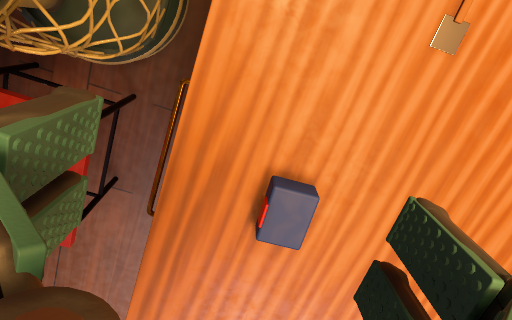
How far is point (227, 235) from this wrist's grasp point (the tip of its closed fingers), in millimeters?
595

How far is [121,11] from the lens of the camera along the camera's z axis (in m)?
1.126

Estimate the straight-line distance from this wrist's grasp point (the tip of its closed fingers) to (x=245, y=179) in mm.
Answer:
533

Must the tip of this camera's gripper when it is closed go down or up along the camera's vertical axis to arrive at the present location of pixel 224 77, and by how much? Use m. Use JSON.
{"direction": "up", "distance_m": 0.161}

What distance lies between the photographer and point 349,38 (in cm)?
57.1

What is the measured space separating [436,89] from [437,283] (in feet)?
1.937

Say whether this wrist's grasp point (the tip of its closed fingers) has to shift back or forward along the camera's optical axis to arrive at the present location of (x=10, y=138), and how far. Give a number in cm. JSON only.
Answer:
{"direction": "back", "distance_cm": 5.8}

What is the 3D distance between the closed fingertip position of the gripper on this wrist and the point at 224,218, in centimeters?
57.4

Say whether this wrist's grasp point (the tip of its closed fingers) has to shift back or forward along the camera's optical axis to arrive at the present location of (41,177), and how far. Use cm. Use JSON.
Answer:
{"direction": "back", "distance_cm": 4.0}

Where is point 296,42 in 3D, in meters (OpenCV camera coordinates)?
(0.068, -0.197, 0.572)

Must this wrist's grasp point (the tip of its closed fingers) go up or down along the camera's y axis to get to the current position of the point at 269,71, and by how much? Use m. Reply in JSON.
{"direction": "up", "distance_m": 0.171}

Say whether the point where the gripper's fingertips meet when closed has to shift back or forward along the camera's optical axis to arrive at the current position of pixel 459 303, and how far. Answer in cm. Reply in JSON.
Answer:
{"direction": "back", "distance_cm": 3.6}

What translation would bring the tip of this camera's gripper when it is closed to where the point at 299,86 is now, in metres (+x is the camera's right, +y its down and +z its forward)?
(0.081, -0.147, 0.470)

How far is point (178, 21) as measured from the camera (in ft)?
4.102

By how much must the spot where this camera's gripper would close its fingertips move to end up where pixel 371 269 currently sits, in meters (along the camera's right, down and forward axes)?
(0.050, 0.025, 0.008)

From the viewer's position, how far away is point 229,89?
0.598 m

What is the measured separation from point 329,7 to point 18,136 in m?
0.565

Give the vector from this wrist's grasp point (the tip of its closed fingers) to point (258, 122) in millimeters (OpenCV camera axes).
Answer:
(9, -86, 492)

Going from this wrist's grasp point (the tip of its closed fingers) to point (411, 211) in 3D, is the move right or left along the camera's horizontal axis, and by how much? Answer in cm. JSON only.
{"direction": "right", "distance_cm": 6.1}

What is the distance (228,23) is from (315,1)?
0.145 meters
